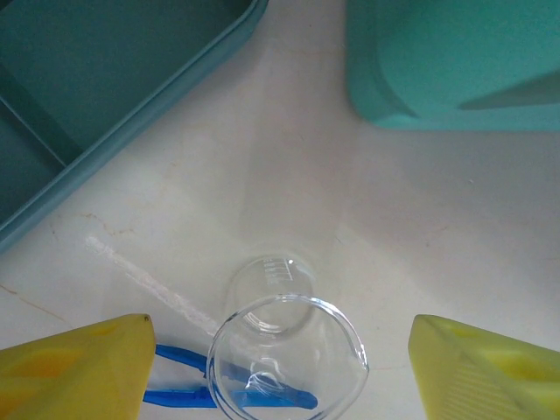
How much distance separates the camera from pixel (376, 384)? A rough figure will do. 174 mm
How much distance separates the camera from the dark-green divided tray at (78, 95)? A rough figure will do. 147 mm
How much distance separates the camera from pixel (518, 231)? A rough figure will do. 170 mm
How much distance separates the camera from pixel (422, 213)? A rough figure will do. 166 mm
